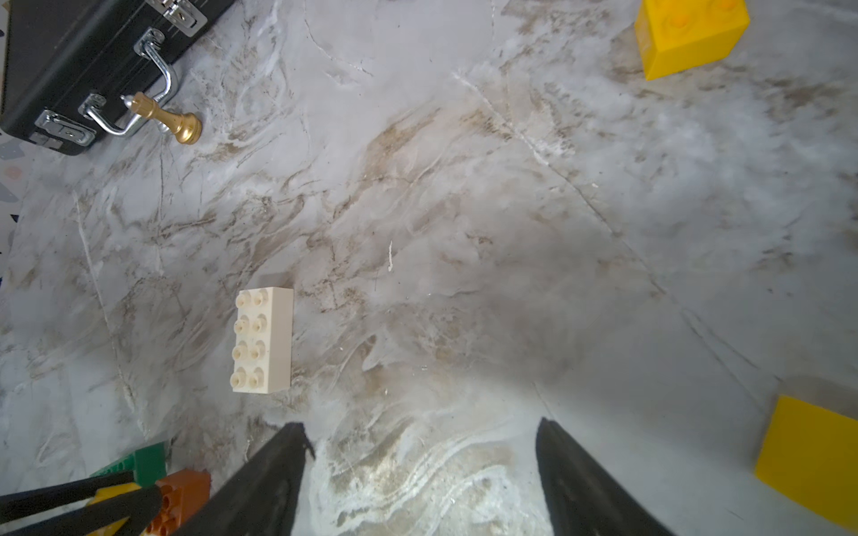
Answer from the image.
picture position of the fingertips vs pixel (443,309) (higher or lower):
lower
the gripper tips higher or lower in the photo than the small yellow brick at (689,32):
lower
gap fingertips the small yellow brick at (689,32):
0.19m
